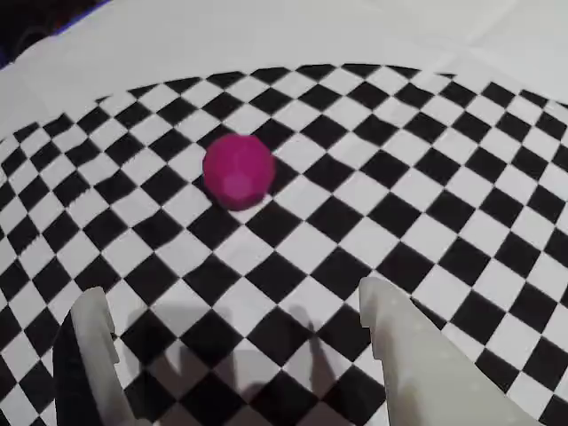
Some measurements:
Operator: Point to the pink ball, then give the depth in cm.
Robot: [238, 170], 20.7 cm
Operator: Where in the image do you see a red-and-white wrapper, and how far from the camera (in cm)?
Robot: I don't see the red-and-white wrapper anywhere in the frame.
Operator: depth from camera for pixel [248, 256]
Use cm. Answer in a sentence.
Robot: Measured from the camera, pixel [248, 256] is 21.5 cm away.
Operator: How far is pixel [473, 357] away from pixel [231, 337]? Use cm. Answer in a sentence.
Robot: The estimated distance from pixel [231, 337] to pixel [473, 357] is 10.1 cm.
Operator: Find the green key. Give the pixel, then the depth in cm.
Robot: I don't see the green key anywhere in the frame.
